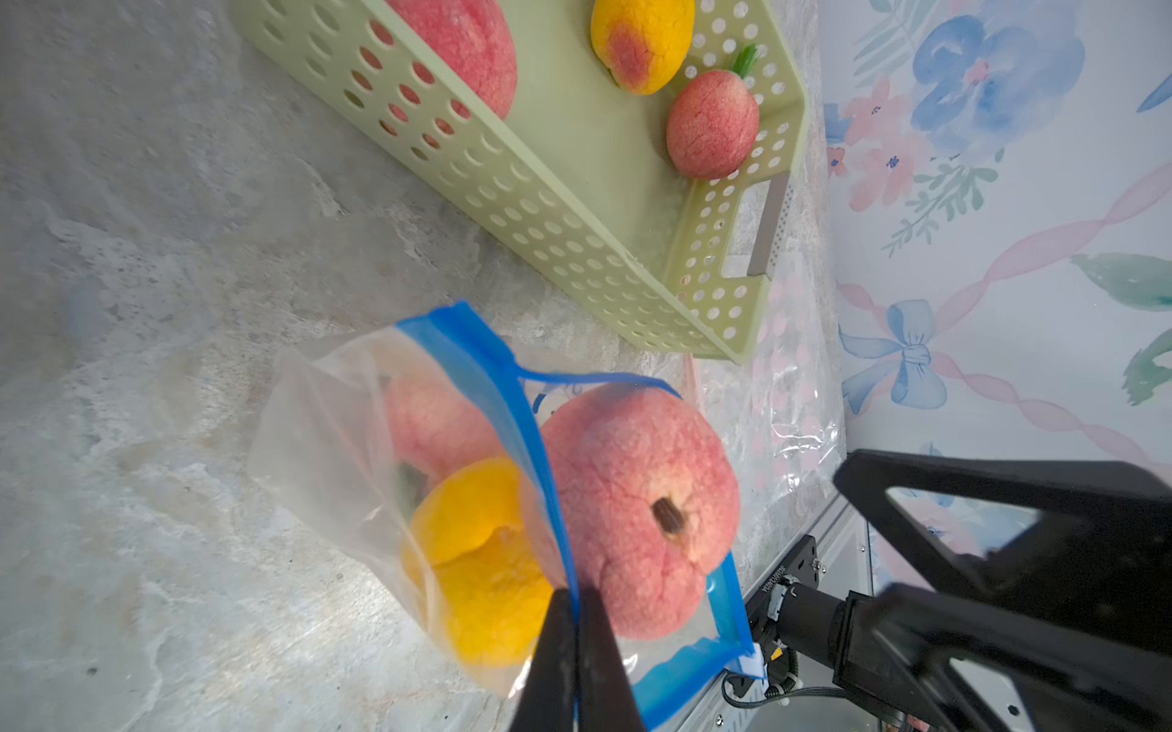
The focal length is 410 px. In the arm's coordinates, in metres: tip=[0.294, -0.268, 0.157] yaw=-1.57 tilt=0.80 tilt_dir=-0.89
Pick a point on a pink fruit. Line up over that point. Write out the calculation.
Pink fruit: pixel (649, 494)
Spot straight below the gripper: (578, 604)
Gap right in the picture: about 0.012 m
Gap up in the picture: about 0.024 m
Picture right, in the arm's axes = (cos(yaw), sin(yaw)) = (cos(-1.57), sin(-1.57)) = (0.001, -1.000)
Picture up, in the arm's axes = (-sin(yaw), cos(yaw)) = (1.000, 0.001)
Move = gap right * picture right + gap up * picture up = 0.012 * (0.001, -1.000) + 0.024 * (1.000, 0.001) = (0.024, -0.012) m
Goal = tip + move = (0.294, -0.268) + (0.024, -0.012) = (0.318, -0.280) m
Length of the move = sqrt(0.024^2 + (-0.012)^2) = 0.027 m
Lined up to begin with (within 0.02 m)? 0.027 >= 0.02, so no
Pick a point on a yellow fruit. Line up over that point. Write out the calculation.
Yellow fruit: pixel (641, 32)
Spot straight below the gripper: (578, 604)
Gap right in the picture: about 0.129 m
Gap up in the picture: about 0.246 m
Picture right, in the arm's axes = (cos(yaw), sin(yaw)) = (cos(-1.57), sin(-1.57)) = (0.001, -1.000)
Picture up, in the arm's axes = (-sin(yaw), cos(yaw)) = (1.000, 0.001)
Move = gap right * picture right + gap up * picture up = 0.129 * (0.001, -1.000) + 0.246 * (1.000, 0.001) = (0.246, -0.129) m
Goal = tip + move = (0.294, -0.268) + (0.246, -0.129) = (0.540, -0.397) m
Length of the move = sqrt(0.246^2 + (-0.129)^2) = 0.278 m
Lined up to begin with (within 0.02 m)? 0.278 >= 0.02, so no
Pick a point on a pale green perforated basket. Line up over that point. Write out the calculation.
Pale green perforated basket: pixel (575, 230)
Spot straight below the gripper: (578, 604)
Gap right in the picture: about 0.057 m
Gap up in the picture: about 0.111 m
Picture right, in the arm's axes = (cos(yaw), sin(yaw)) = (cos(-1.57), sin(-1.57)) = (0.001, -1.000)
Picture up, in the arm's axes = (-sin(yaw), cos(yaw)) = (1.000, 0.001)
Move = gap right * picture right + gap up * picture up = 0.057 * (0.001, -1.000) + 0.111 * (1.000, 0.001) = (0.111, -0.057) m
Goal = tip + move = (0.294, -0.268) + (0.111, -0.057) = (0.405, -0.325) m
Length of the move = sqrt(0.111^2 + (-0.057)^2) = 0.125 m
Lined up to begin with (within 0.02 m)? 0.125 >= 0.02, so no
